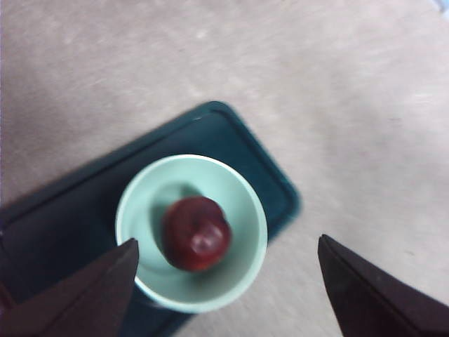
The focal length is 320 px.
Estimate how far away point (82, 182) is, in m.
0.291
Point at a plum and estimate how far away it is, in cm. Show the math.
Location: (197, 234)
Edge pixels: (189, 196), (202, 270)
Apparent span = √((202 - 189)² + (270 - 196)²) = 75 px
Actual span ≈ 6.2 cm
Distance = focal length · actual span / apparent span = 320 · 6.2 / 75 = 26.5 cm
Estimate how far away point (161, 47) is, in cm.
37.8
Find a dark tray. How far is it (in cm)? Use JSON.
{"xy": [42, 232], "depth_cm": 26.5}
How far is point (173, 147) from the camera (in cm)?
33.6
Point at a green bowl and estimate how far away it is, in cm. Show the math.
Location: (242, 281)
Edge pixels: (160, 159), (226, 304)
Apparent span = √((226 - 160)² + (304 - 159)²) = 159 px
Actual span ≈ 12.7 cm
Distance = focal length · actual span / apparent span = 320 · 12.7 / 159 = 25.6 cm
